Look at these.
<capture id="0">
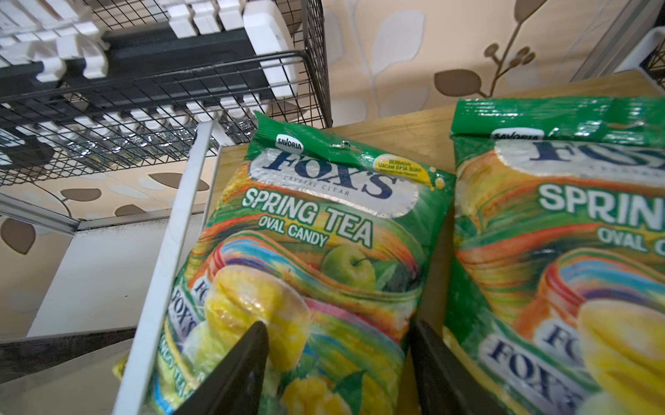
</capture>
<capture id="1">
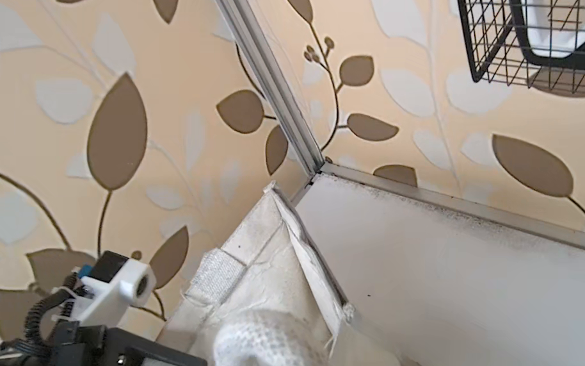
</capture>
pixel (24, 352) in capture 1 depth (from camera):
311 mm.
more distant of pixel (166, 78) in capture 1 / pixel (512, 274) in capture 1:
Pixel (166, 78) in capture 1.
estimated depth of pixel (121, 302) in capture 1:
377 mm.
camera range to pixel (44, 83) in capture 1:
571 mm.
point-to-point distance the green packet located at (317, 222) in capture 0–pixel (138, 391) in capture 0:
98 mm.
